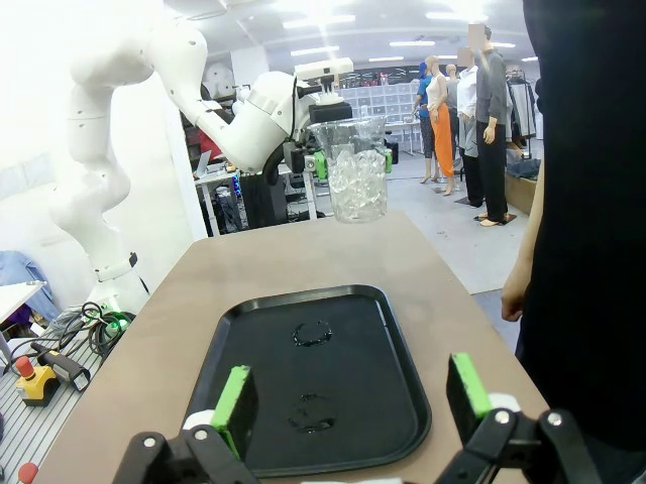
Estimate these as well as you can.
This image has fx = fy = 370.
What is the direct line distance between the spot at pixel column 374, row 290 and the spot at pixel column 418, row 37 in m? 6.07 m
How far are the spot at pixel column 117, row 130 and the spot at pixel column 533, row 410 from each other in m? 2.04 m
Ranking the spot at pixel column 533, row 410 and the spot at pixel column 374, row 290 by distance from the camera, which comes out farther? the spot at pixel column 374, row 290
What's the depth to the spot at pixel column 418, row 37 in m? 5.16 m
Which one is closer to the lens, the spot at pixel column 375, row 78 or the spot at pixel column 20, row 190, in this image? the spot at pixel column 20, row 190
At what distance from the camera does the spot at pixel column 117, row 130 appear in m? 1.68 m
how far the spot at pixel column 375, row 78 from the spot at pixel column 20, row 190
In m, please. 5.16 m
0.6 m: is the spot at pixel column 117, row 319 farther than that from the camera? yes
